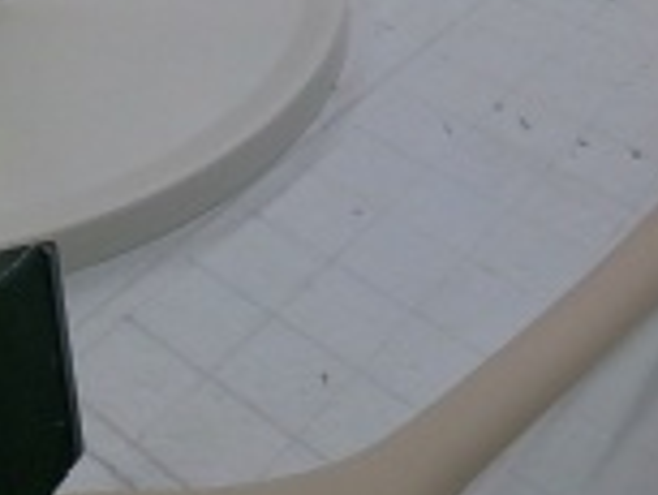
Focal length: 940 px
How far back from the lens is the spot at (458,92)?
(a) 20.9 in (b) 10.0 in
(b)

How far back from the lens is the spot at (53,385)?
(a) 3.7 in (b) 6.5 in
(a)

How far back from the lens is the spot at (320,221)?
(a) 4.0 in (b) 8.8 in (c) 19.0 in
(b)

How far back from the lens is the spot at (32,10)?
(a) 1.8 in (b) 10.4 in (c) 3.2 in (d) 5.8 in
(b)

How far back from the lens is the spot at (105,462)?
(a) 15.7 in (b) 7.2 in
(b)

